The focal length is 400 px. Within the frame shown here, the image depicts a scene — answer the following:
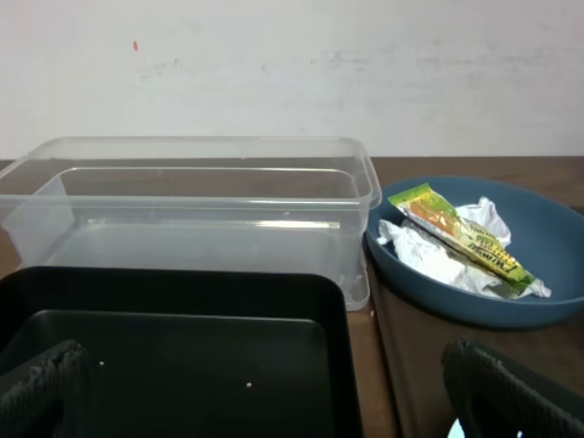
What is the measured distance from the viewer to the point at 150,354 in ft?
0.948

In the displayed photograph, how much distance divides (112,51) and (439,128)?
0.483m

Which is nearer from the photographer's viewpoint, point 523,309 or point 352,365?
point 352,365

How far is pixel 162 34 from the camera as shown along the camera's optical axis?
1.700 ft

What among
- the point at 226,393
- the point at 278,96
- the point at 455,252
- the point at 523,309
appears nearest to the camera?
the point at 226,393

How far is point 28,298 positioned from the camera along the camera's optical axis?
0.316 m

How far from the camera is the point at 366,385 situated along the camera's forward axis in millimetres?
276

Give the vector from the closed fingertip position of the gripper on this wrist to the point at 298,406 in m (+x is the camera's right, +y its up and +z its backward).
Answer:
(0.012, -0.089, -0.164)

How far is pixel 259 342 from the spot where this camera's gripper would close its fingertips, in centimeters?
21.8

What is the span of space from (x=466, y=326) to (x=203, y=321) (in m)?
0.211

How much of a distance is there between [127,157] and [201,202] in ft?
0.542

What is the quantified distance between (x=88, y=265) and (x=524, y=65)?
0.602 meters

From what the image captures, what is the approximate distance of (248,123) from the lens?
0.588 meters

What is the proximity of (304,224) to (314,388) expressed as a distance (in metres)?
0.116

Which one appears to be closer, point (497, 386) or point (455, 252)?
point (497, 386)

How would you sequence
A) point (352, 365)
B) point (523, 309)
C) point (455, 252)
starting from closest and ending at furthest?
point (352, 365), point (523, 309), point (455, 252)

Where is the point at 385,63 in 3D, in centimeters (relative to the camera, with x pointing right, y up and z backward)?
(12.7, 21.3, -55.1)

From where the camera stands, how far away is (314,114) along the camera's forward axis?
58.6 cm

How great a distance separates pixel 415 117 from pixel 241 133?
10.16 inches

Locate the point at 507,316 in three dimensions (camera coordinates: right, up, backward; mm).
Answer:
(158, -72, -300)

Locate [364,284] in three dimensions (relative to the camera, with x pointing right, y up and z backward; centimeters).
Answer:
(6.3, -5.7, -35.1)

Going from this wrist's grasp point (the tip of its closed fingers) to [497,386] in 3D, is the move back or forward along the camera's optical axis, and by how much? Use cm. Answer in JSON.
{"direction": "back", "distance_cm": 2.0}

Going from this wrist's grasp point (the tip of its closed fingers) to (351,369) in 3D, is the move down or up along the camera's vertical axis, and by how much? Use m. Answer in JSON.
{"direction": "down", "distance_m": 0.059}

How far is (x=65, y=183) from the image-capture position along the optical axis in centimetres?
40.2

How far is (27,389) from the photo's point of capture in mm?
71

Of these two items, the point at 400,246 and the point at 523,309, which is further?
the point at 400,246

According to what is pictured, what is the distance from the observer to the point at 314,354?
0.297 m
